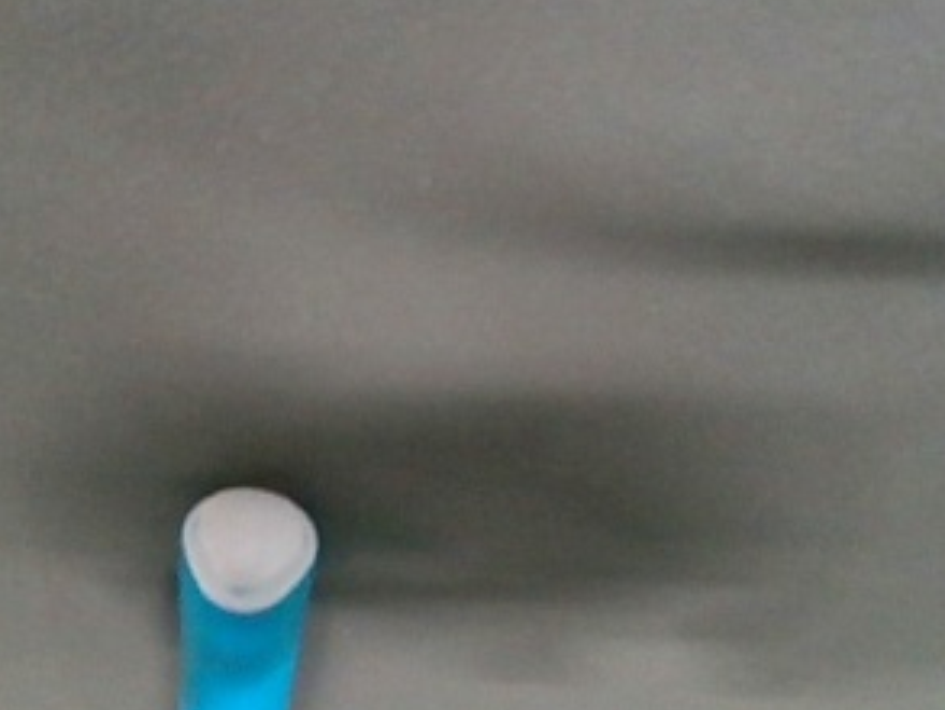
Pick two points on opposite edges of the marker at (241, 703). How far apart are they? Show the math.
Actual span ≈ 1.5 cm
Edges: (179, 702), (292, 704)
Apparent span = √((292 - 179)² + (704 - 702)²) = 113 px
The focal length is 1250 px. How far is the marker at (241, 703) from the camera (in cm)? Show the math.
Depth = focal length × actual span / apparent span = 1250 × 1.5 / 113 = 16.6 cm
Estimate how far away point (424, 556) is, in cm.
14.8
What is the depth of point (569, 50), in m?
0.091
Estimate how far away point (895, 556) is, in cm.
13.8
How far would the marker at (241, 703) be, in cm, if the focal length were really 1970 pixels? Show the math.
Depth = focal length × actual span / apparent span = 1970 × 1.5 / 113 = 26.2 cm
